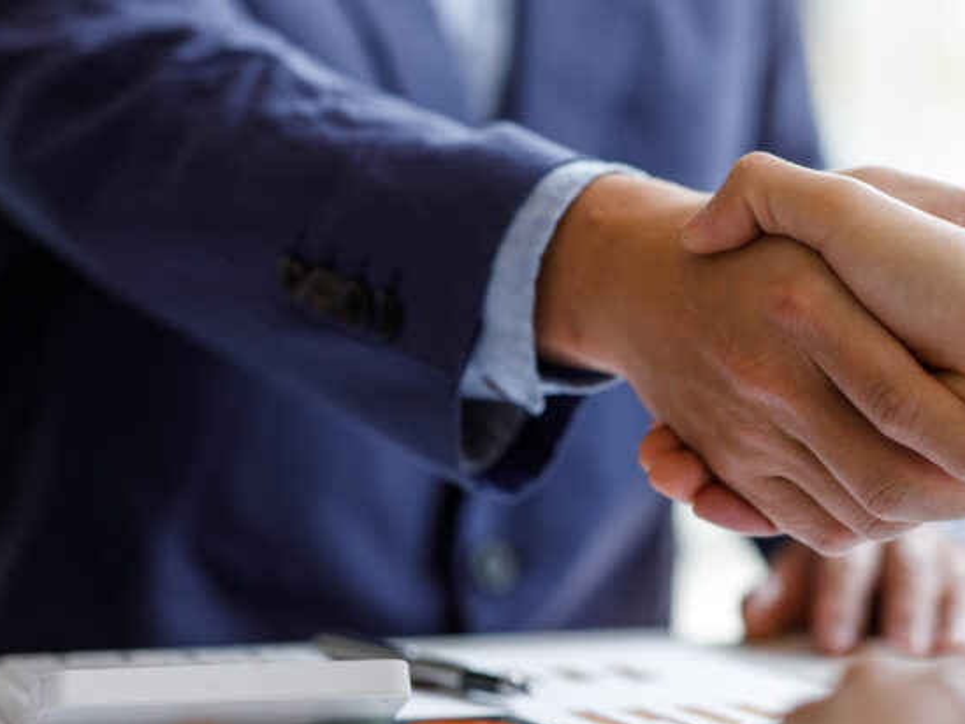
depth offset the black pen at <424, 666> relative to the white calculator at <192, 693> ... 12.2 centimetres.
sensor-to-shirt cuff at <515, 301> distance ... 83.8 centimetres.
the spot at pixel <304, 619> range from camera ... 112.2 centimetres.
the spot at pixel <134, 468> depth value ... 111.5 centimetres.
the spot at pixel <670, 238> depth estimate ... 80.7 centimetres.
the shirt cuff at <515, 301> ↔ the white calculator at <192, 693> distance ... 21.5 centimetres.
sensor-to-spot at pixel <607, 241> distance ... 82.1 centimetres.
